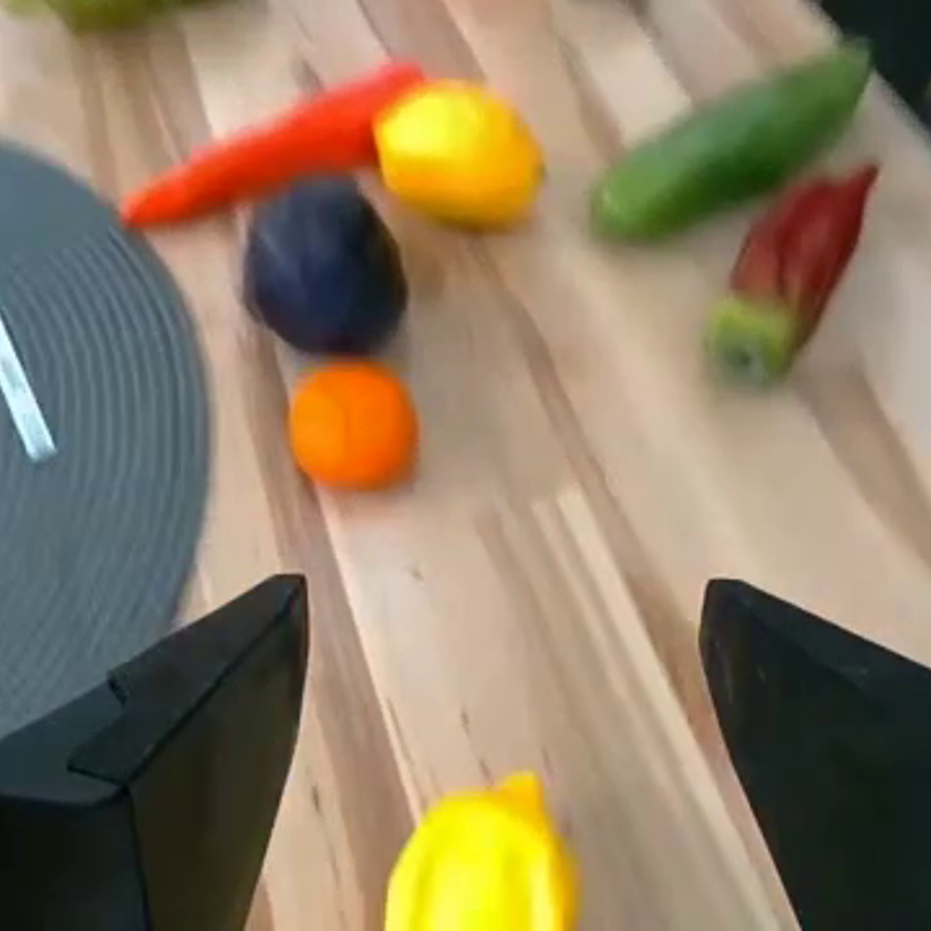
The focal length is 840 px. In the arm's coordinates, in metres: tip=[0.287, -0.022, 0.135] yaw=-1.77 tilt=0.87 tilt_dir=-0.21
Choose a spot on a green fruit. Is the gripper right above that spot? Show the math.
Green fruit: pixel (746, 140)
Going straight down, the gripper lands at: (482, 786)
Offset right in the image ~ 0.112 m
Offset up in the image ~ 0.244 m
Image right, in the arm's axes = (cos(yaw), sin(yaw)) = (cos(-1.77), sin(-1.77)) = (-0.198, -0.980)
Image up, in the arm's axes = (-sin(yaw), cos(yaw)) = (0.980, -0.198)
Move = offset right * image right + offset up * image up = 0.112 * (-0.198, -0.980) + 0.244 * (0.980, -0.198) = (0.217, -0.158) m
Target = tip + move = (0.287, -0.022) + (0.217, -0.158) = (0.504, -0.180) m
Distance to move = sqrt(0.217**2 + (-0.158)**2) = 0.268 m
Lined up (within 0.02 m)? 0.268 >= 0.02, so no
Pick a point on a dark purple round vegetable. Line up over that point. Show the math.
Dark purple round vegetable: pixel (321, 254)
Going straight down, the gripper lands at: (482, 786)
Offset right in the image ~ -0.050 m
Offset up in the image ~ 0.159 m
Image right, in the arm's axes = (cos(yaw), sin(yaw)) = (cos(-1.77), sin(-1.77)) = (-0.198, -0.980)
Image up, in the arm's axes = (-sin(yaw), cos(yaw)) = (0.980, -0.198)
Move = offset right * image right + offset up * image up = -0.050 * (-0.198, -0.980) + 0.159 * (0.980, -0.198) = (0.166, 0.018) m
Target = tip + move = (0.287, -0.022) + (0.166, 0.018) = (0.453, -0.004) m
Distance to move = sqrt(0.166**2 + 0.018**2) = 0.167 m
Lined up before the move (within 0.02 m)? 0.167 >= 0.02, so no
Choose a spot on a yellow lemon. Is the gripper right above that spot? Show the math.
Yellow lemon: pixel (459, 156)
Going straight down, the gripper lands at: (482, 786)
Offset right in the image ~ -0.004 m
Offset up in the image ~ 0.223 m
Image right, in the arm's axes = (cos(yaw), sin(yaw)) = (cos(-1.77), sin(-1.77)) = (-0.198, -0.980)
Image up, in the arm's axes = (-sin(yaw), cos(yaw)) = (0.980, -0.198)
Move = offset right * image right + offset up * image up = -0.004 * (-0.198, -0.980) + 0.223 * (0.980, -0.198) = (0.219, -0.040) m
Target = tip + move = (0.287, -0.022) + (0.219, -0.040) = (0.506, -0.062) m
Distance to move = sqrt(0.219**2 + (-0.040)**2) = 0.223 m
Lined up (within 0.02 m)? 0.223 >= 0.02, so no
